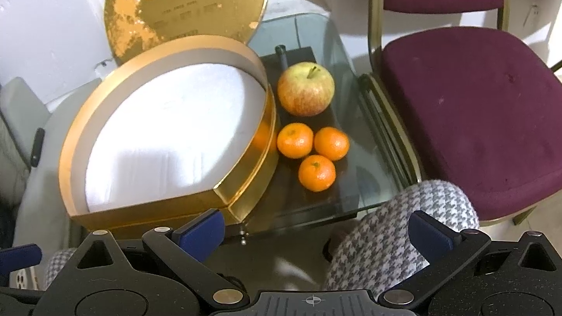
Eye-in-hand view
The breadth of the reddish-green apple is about 79 millimetres.
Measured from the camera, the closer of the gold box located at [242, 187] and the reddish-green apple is the gold box.
